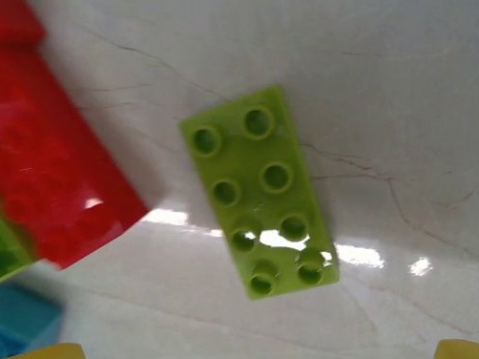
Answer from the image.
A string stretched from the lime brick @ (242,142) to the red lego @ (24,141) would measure 66 millimetres.
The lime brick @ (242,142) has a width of 31 millimetres.
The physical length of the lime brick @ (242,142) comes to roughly 62 millimetres.
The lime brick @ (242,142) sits 109 millimetres from the camera.
